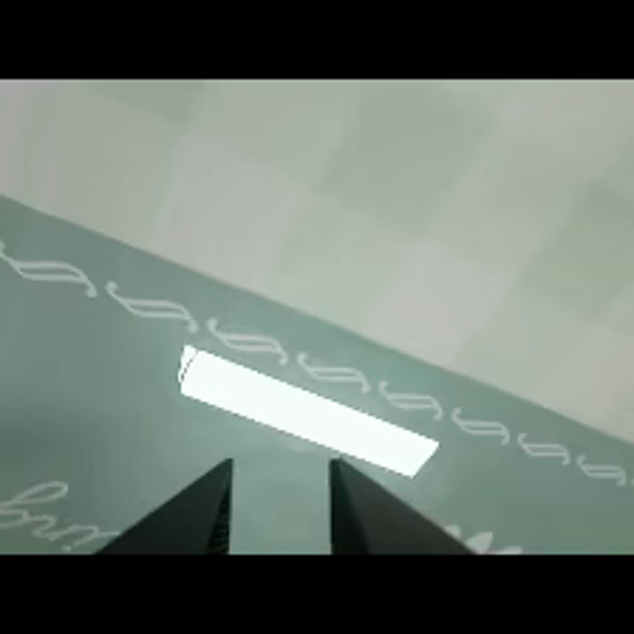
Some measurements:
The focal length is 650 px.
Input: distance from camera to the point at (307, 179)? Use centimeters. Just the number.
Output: 20.9
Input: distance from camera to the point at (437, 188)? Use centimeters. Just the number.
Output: 21.6
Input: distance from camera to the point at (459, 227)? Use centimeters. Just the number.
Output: 22.8
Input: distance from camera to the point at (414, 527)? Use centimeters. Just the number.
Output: 14.3
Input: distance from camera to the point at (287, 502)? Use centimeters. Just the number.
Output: 31.5
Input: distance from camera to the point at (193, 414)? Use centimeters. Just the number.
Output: 27.2
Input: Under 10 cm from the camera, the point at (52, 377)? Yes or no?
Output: no
